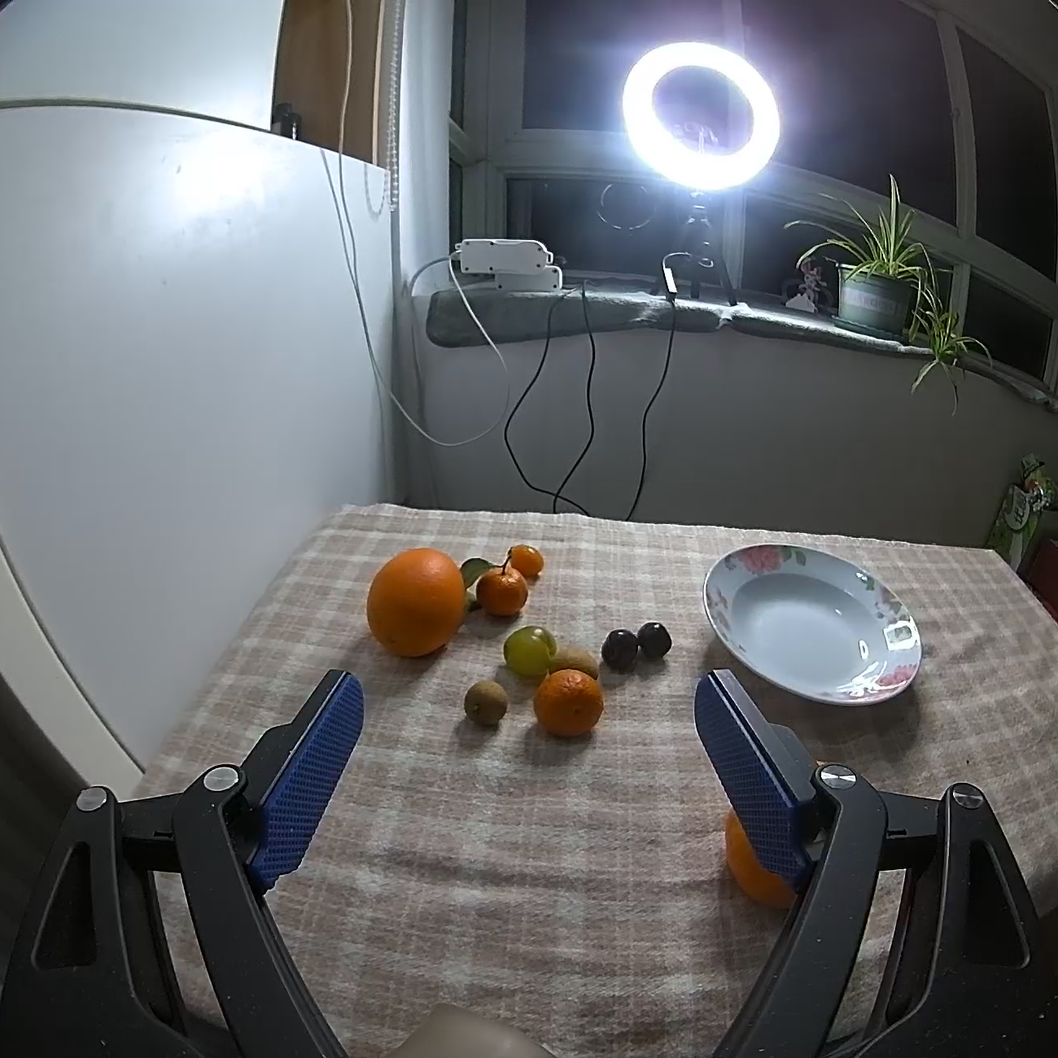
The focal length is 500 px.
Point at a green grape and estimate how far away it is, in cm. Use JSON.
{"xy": [527, 652], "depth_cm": 31.3}
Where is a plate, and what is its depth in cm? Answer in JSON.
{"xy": [812, 622], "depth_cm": 34.8}
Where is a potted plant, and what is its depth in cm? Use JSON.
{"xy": [885, 273], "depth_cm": 57.7}
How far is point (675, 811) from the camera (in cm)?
22.8
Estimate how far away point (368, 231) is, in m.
0.525
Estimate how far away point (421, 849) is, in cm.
21.0
